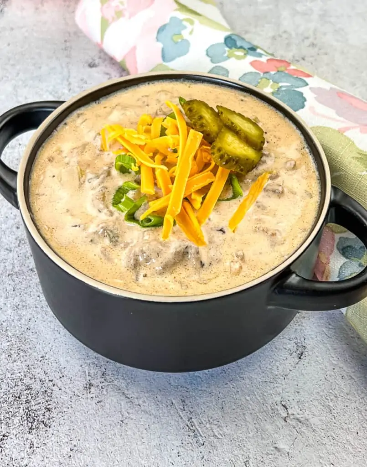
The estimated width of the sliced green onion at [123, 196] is 1 cm.
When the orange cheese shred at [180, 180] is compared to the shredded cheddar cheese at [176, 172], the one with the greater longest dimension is the shredded cheddar cheese.
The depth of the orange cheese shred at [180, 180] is 38 cm.
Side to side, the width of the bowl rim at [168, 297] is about 13 cm.
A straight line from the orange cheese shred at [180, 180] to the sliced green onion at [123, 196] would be 3 cm long.
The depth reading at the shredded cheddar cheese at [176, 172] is 38 cm.
